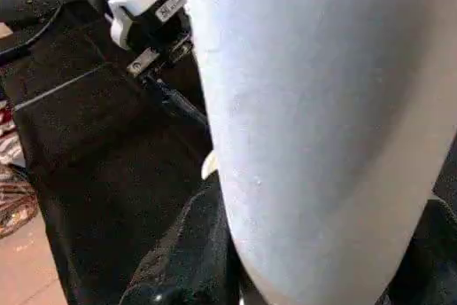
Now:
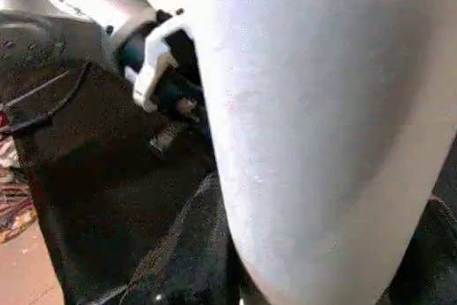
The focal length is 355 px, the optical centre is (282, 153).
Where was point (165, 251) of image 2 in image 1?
on the gripper
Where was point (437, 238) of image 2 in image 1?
on the gripper
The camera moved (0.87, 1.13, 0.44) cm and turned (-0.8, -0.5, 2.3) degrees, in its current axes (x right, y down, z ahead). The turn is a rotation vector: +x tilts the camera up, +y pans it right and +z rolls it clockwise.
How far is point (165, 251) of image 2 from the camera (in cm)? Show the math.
In image 1: it moves with the camera, so can't triangulate
Depth ≈ 6.8 cm
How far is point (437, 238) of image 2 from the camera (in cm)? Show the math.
In image 1: it moves with the camera, so can't triangulate
Depth ≈ 7.2 cm
